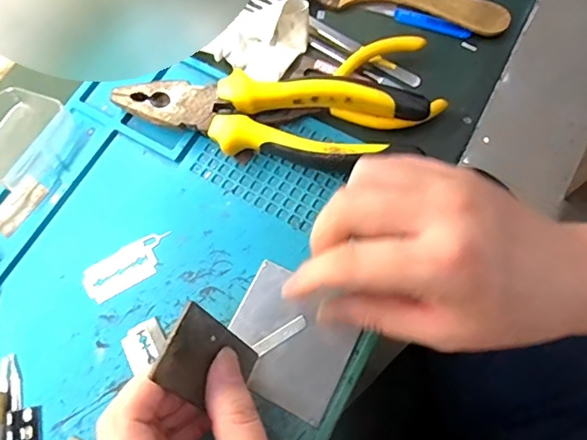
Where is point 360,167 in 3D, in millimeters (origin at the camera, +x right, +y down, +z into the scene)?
(32, -26, 236)

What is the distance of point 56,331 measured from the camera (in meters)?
0.285

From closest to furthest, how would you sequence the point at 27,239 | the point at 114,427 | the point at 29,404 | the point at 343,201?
the point at 114,427, the point at 343,201, the point at 29,404, the point at 27,239

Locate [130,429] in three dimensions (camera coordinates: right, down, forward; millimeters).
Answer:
(-64, 82, 199)

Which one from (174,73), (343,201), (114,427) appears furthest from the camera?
(174,73)

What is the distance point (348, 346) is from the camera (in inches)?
10.76

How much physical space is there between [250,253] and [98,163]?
0.378 ft

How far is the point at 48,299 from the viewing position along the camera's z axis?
29.1 centimetres

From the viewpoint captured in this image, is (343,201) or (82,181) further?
(82,181)

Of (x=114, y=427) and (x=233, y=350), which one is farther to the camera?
(x=233, y=350)

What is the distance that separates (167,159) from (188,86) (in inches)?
1.87

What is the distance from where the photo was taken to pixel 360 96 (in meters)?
0.291

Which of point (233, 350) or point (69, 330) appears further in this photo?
point (69, 330)

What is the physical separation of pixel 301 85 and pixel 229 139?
0.054m

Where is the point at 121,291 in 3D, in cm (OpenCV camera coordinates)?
(-10.0, 4.1, 29.2)

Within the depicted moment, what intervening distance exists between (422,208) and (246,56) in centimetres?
18.4

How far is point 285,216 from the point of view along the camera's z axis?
301mm

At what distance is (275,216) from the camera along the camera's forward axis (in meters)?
0.301

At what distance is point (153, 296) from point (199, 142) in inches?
3.96

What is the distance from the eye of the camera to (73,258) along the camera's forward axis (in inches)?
11.72

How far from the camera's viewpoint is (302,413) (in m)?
0.264

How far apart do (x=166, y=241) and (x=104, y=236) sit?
38 mm

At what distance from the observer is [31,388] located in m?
0.277
